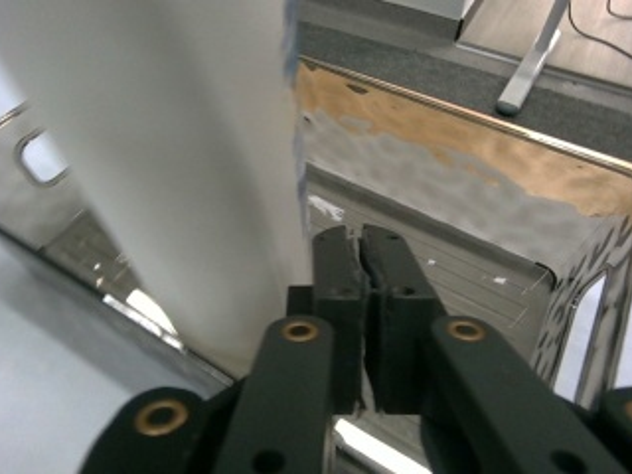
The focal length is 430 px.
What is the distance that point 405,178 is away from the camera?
0.244 m

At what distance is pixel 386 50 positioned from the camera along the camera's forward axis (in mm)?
1482

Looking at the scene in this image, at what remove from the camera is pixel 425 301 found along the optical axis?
0.077 metres

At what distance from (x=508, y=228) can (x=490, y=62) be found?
4.641 feet

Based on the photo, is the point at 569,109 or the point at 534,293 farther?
the point at 569,109

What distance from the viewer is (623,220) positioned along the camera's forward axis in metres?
0.172

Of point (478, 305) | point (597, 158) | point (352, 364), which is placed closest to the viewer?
point (352, 364)

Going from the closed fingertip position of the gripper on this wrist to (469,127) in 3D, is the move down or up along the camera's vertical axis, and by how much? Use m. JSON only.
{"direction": "up", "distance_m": 0.058}

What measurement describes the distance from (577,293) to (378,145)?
12.1 cm

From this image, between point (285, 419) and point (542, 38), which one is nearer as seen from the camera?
point (285, 419)

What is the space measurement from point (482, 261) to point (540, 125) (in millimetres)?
1199

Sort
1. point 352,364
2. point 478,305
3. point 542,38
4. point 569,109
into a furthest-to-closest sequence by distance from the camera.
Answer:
point 542,38 > point 569,109 > point 478,305 > point 352,364

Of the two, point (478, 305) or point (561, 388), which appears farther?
point (478, 305)

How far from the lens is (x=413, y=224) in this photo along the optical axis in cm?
25.0

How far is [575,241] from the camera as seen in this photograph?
0.209 m

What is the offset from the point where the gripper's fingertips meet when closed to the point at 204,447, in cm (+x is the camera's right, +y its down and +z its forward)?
(-2.3, 2.0, -5.9)

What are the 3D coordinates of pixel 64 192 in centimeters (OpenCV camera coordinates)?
(-14.3, -2.5, 24.3)

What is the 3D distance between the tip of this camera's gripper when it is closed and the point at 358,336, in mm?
35

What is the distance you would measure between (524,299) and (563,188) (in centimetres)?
6.1

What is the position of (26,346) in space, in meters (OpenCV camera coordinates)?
(-0.143, 0.054, 0.212)

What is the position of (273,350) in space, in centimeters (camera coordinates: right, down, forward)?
(-0.6, 1.7, 6.6)

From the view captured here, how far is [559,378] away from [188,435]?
0.199 m

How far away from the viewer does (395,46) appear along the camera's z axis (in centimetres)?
149.0

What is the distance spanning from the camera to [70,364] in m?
0.207

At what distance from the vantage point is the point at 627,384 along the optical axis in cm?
19.7

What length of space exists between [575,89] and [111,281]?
4.959 feet

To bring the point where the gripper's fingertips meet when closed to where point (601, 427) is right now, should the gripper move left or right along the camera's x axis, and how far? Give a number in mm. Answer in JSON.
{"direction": "right", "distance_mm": 29}
